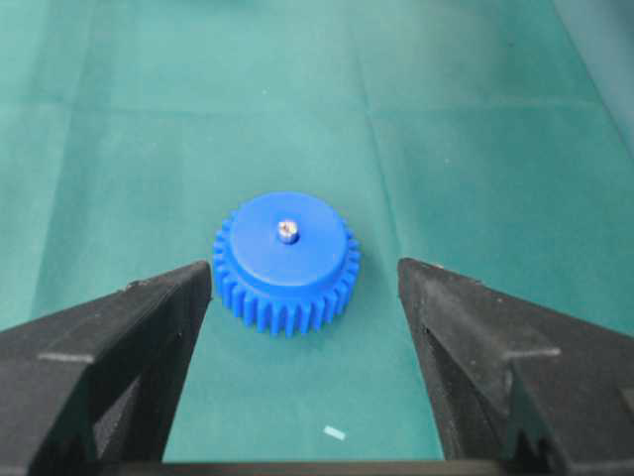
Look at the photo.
Find a gear. Give the pixel, then the depth in cm. It may not be in the frame, in which case answer "unknown".
(285, 262), 39 centimetres

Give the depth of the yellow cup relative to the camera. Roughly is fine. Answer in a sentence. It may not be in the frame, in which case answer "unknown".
unknown

Has the spot at pixel (118, 38) got more than 40 centimetres of space between it and the camera? (Y/N)
Y

The spot at pixel (192, 99) from the spot at pixel (222, 381), distance? Roughly is fine. Answer in a sentence.
I get 25 centimetres.

